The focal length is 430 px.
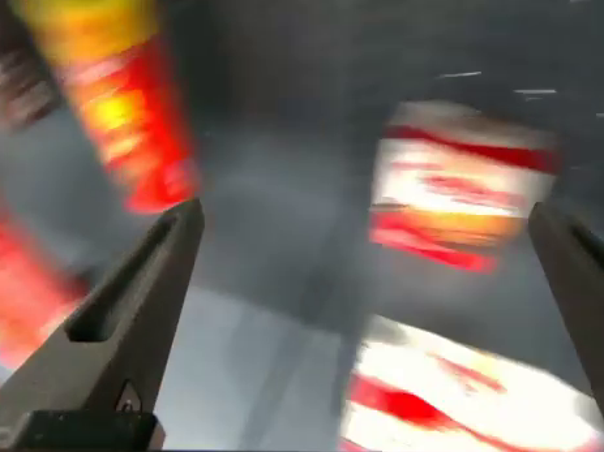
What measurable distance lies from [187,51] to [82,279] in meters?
0.244

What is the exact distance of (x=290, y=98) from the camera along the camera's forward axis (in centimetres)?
41.9

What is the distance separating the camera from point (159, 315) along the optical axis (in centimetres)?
9.6

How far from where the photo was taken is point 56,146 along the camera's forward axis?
56.2 cm

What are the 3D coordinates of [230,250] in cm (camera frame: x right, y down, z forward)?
(-7.3, 2.6, 44.9)

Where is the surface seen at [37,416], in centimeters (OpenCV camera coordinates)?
(-3.8, 2.7, 6.4)

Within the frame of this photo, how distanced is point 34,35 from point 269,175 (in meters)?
0.291

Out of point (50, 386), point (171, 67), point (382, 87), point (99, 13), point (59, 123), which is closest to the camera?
point (50, 386)

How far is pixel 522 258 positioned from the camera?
43.1cm

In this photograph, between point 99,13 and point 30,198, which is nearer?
point 99,13

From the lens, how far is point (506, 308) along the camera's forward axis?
0.397m

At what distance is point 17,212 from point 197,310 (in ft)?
0.829

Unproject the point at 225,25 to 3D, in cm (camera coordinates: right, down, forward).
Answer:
(-6.8, -18.0, 38.8)

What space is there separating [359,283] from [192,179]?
9.44 inches

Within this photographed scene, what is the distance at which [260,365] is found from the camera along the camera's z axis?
368 mm

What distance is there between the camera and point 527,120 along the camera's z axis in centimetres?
34.5

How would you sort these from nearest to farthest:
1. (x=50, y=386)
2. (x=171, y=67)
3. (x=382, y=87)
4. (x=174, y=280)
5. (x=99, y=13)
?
1. (x=50, y=386)
2. (x=174, y=280)
3. (x=99, y=13)
4. (x=382, y=87)
5. (x=171, y=67)

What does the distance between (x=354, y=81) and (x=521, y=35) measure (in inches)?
5.50

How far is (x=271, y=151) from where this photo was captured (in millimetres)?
482

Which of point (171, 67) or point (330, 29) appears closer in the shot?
point (330, 29)

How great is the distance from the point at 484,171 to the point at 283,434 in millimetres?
272

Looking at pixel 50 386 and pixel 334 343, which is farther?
pixel 334 343

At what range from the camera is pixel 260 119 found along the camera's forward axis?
1.489 feet
